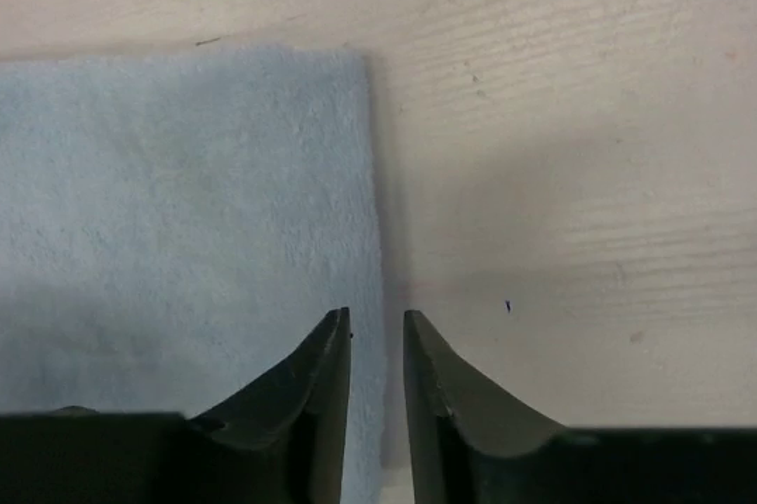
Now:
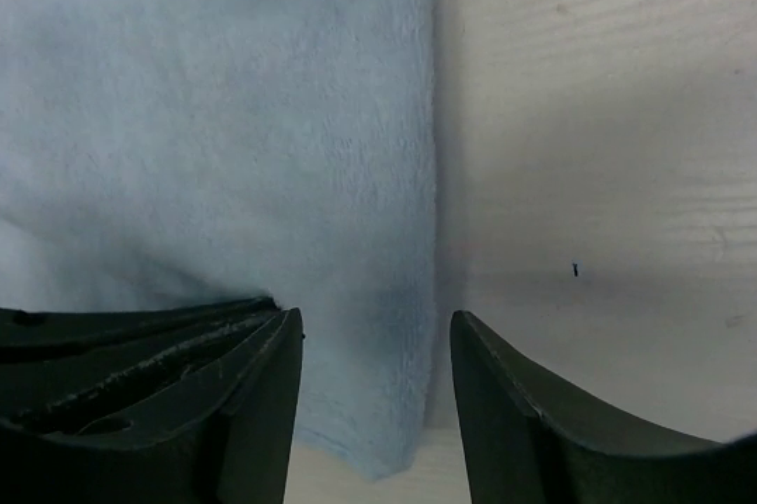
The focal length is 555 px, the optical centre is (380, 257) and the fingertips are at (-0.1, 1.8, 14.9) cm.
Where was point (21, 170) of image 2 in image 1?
out of view
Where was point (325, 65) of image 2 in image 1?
[269, 153]
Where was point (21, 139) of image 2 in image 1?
out of view
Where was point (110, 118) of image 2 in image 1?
[62, 194]
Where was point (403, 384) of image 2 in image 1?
[368, 436]
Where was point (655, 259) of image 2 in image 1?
[570, 291]
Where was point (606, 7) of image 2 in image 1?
[516, 93]
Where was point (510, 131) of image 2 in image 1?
[443, 197]
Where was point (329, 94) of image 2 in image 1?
[276, 179]
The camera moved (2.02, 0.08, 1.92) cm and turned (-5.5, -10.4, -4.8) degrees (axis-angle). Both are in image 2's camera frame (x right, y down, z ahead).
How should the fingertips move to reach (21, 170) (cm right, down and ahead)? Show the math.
Same point in image 1: out of view, so can't triangulate
Depth by eye ≈ 24.0 cm
Right of the camera ≈ -15.8 cm
Down from the camera ≈ -3.8 cm
From the fingertips = (right, down, depth) - fingertips = (-15.8, -3.8, 24.0) - (-0.1, 1.8, 14.9) = (-15.7, -5.6, 9.1) cm
Is that point where the fingertips would close? no
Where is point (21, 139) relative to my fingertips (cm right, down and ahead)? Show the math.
Same point in image 1: out of view, so can't triangulate
Depth by eye ≈ 23.6 cm
Right of the camera ≈ -15.5 cm
Down from the camera ≈ -5.1 cm
From the fingertips = (right, down, depth) - fingertips = (-15.5, -5.1, 23.6) - (-0.1, 1.8, 14.9) = (-15.4, -6.9, 8.7) cm
Is that point where the fingertips would close? no
